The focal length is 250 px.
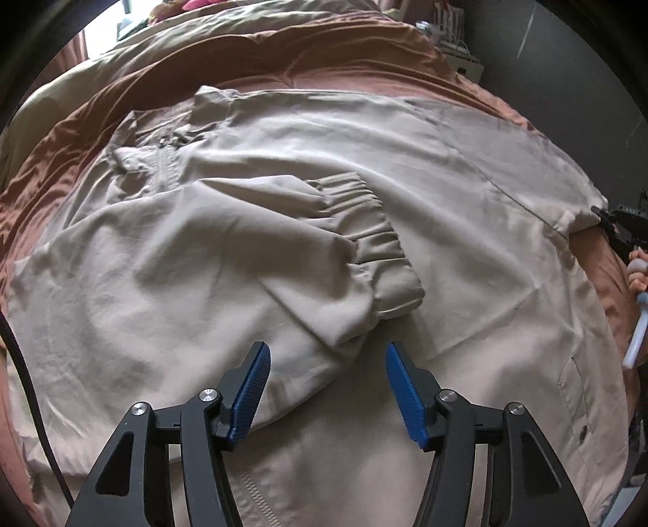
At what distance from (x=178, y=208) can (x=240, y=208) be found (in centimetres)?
7.0

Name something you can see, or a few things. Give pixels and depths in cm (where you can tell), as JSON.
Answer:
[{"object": "gathered cuff", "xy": [377, 247], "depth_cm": 13.8}, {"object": "folded-in sleeve", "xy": [227, 260], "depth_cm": 15.0}, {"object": "zip", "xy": [164, 170], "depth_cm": 20.5}, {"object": "rust-brown bed cover", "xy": [284, 53]}]

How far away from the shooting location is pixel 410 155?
0.704 ft

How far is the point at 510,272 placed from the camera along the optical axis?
156 millimetres

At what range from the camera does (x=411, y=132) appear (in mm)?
235

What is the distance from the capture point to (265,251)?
5.67 inches

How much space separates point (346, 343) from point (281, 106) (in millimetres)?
292

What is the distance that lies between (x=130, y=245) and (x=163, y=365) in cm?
11.0

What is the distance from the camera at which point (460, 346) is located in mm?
136

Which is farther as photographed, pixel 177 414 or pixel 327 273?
pixel 327 273

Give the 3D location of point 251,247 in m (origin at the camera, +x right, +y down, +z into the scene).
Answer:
(-0.045, -0.020, 0.146)

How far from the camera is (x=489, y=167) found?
222 mm

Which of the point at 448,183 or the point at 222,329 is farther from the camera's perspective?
the point at 448,183

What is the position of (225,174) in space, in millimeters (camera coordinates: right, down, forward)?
(-90, -96, 197)

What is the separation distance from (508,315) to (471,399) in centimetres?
6.9

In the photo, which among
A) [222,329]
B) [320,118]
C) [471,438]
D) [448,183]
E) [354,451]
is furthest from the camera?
[320,118]

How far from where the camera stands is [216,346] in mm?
130

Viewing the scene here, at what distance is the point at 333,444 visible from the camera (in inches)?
4.39
